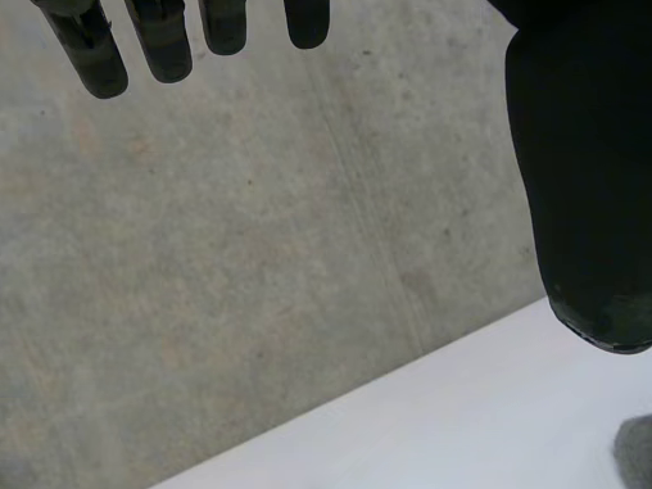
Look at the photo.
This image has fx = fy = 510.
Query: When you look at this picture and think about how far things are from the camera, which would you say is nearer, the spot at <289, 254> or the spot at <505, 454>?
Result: The spot at <505, 454> is nearer.
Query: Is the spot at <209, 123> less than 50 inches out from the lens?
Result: Yes.
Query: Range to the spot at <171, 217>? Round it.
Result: That's 25 inches.
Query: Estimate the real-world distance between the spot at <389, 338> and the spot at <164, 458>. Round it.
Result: Somewhere around 13 inches.
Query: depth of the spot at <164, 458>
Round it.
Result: Roughly 26 inches.
